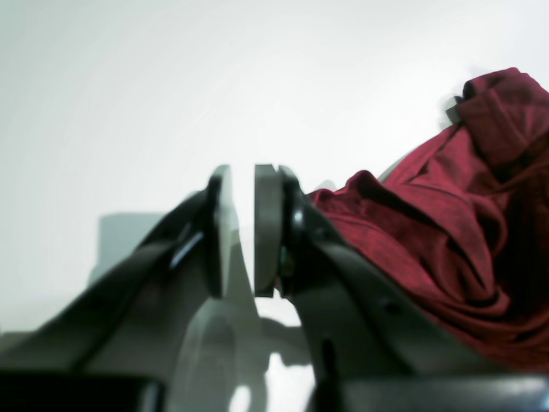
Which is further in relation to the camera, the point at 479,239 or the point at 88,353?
the point at 479,239

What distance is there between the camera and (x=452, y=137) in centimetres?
20.8

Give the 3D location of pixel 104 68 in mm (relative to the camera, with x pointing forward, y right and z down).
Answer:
(201, -114, -92)

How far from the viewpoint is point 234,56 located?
218 mm

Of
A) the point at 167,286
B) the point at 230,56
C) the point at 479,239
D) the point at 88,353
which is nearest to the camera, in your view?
the point at 88,353

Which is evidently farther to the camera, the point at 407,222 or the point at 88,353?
the point at 407,222

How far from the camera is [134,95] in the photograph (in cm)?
19.7

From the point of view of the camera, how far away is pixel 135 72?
0.20 metres

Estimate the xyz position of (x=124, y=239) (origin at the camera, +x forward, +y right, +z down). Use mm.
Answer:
(164, -82, 18)

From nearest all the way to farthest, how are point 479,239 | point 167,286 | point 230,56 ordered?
point 167,286 < point 479,239 < point 230,56

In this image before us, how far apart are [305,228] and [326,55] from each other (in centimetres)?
18.3

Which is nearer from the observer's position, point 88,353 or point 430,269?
point 88,353

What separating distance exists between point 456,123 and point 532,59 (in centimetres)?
10.3

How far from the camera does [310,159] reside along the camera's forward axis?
19.7 cm

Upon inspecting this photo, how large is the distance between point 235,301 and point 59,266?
9.5cm

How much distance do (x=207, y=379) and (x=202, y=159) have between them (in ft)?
0.39

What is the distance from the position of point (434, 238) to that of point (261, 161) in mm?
102

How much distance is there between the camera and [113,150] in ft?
0.59

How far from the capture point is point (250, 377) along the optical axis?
149mm

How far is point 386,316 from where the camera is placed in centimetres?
6.0

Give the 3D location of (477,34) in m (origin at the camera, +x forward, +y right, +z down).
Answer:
(0.257, 0.160, -0.136)

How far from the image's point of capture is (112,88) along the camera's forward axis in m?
0.20

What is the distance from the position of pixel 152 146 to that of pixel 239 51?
3.73 inches
